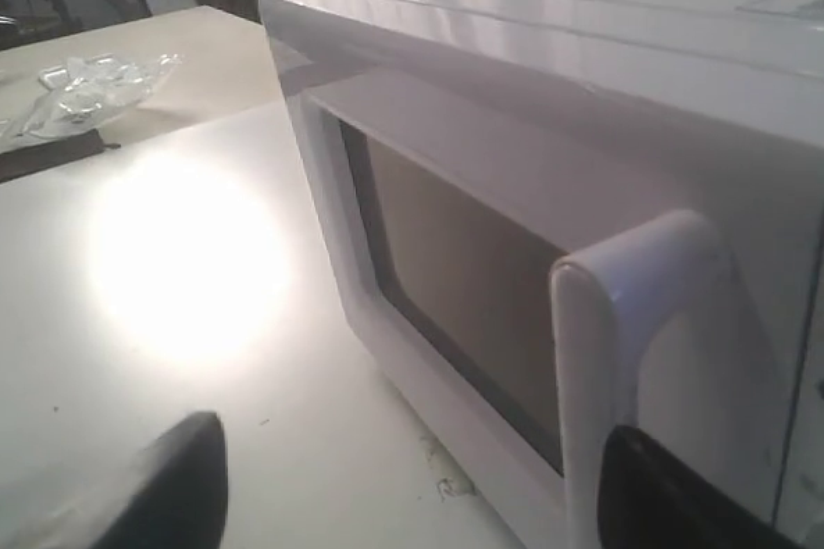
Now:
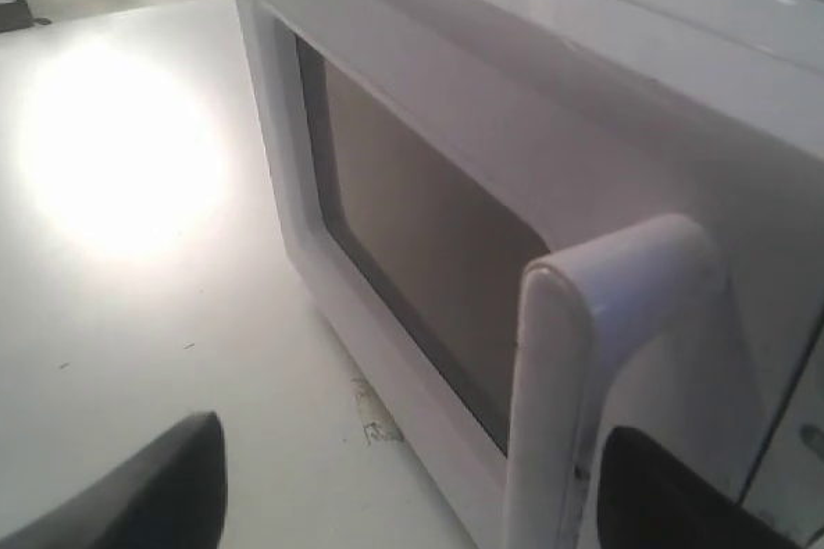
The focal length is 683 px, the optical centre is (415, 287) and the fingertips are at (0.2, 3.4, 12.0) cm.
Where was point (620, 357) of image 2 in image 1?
[642, 337]
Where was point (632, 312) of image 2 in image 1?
[648, 295]
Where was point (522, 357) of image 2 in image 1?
[559, 351]
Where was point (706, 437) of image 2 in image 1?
[740, 415]
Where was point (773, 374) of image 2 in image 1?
[785, 337]
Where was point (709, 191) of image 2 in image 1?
[703, 183]
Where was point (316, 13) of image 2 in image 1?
[356, 96]
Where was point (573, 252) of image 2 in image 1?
[590, 250]
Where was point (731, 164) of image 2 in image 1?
[717, 156]
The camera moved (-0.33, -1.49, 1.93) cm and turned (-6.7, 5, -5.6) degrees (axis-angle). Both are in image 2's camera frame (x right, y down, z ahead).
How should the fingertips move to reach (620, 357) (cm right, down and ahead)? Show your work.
Same point in image 1: (642, 337)
Lens distortion: small
Without the rotation = (642, 337) rotated by (6.7, -5, 5.6) degrees = (575, 275)
Shift in y = 275 - 357 = -82 px
Pixels from centre = 275 - 287 = -12 px
Depth = (focal length × move down - pixels from centre × move ahead) / shift = (683 × (-1.49) - (-12) × 1.93) / (-82) = (-1017.67 - (-23.16)) / (-82) = -994.51 / (-82) = 12.1 cm
Right of the camera = (x - centre x) × depth / focal length = (620 - 415) × 12.1 / 683 = 3.6 cm
Down from the camera = (y - centre y) × depth / focal length = (357 - 287) × 12.1 / 683 = 1.2 cm
Offset = (right, down, depth) - fingertips = (3.6, 1.2, 12.1) - (0.2, 3.4, 12.0) = (3.4, -2.2, 0.1) cm
Between the fingers? no
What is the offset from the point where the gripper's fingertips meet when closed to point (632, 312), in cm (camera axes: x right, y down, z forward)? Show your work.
Same point in image 1: (648, 295)
Lens distortion: small
Without the rotation = (648, 295) rotated by (6.7, -5, 5.6) degrees = (586, 235)
Shift in y = 235 - 312 = -77 px
Pixels from centre = 235 - 287 = -52 px
Depth = (focal length × move down - pixels from centre × move ahead) / shift = (683 × (-1.49) - (-52) × 1.93) / (-77) = (-1017.67 - (-100.36)) / (-77) = -917.31 / (-77) = 11.9 cm
Right of the camera = (x - centre x) × depth / focal length = (632 - 415) × 11.9 / 683 = 3.8 cm
Down from the camera = (y - centre y) × depth / focal length = (312 - 287) × 11.9 / 683 = 0.4 cm
Offset = (right, down, depth) - fingertips = (3.8, 0.4, 11.9) - (0.2, 3.4, 12.0) = (3.6, -3.0, -0.1) cm
Between the fingers? no
